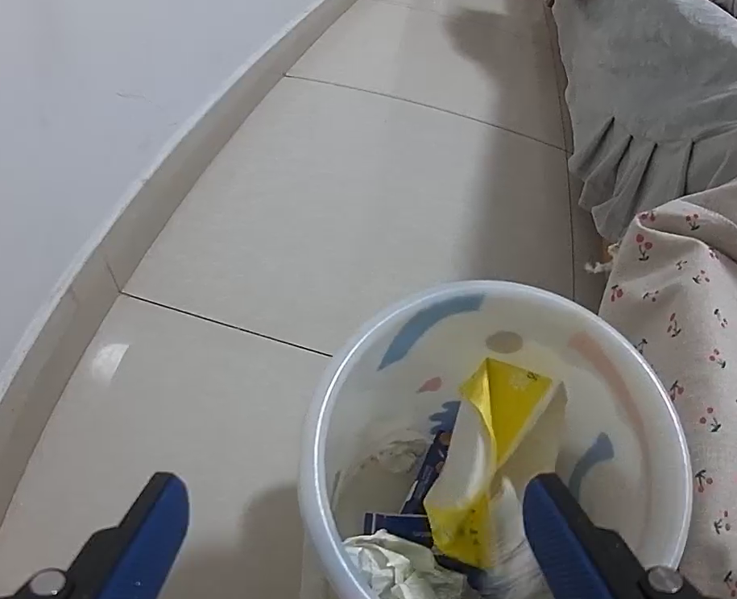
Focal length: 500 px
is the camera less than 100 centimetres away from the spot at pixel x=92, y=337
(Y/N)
Y

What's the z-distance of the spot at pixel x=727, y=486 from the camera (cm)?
18.3

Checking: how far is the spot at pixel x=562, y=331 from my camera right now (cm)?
25.0

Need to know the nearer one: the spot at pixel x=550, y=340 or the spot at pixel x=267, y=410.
spot at pixel x=550, y=340

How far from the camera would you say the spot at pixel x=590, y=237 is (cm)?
75.9

